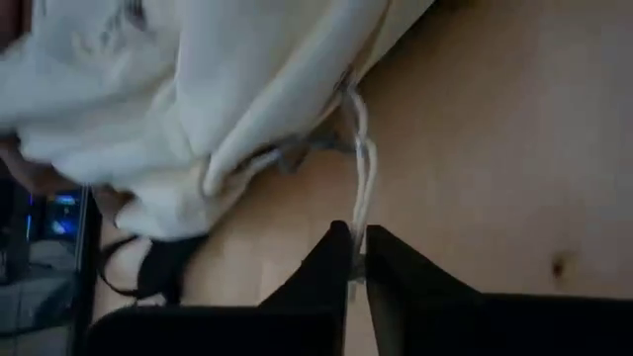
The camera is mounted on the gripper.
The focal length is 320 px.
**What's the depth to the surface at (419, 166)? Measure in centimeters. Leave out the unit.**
17.8

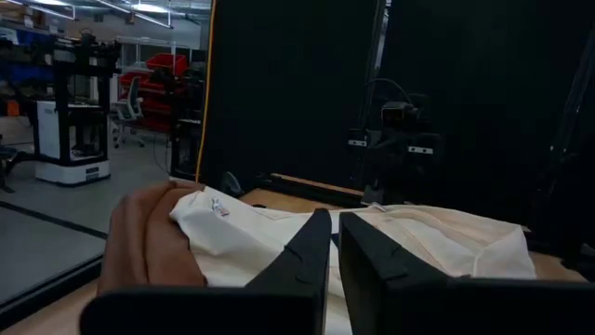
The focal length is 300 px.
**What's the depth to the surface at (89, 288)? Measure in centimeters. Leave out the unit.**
38.6

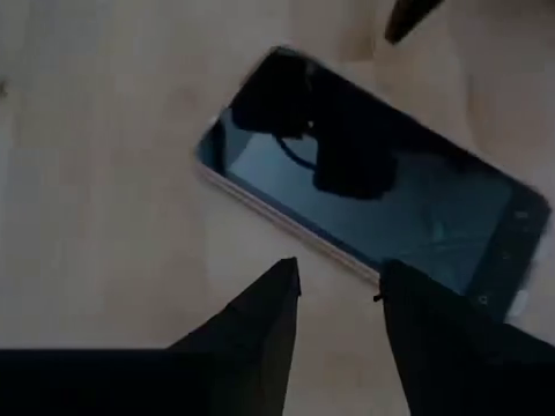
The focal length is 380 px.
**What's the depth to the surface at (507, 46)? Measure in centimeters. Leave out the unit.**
19.7

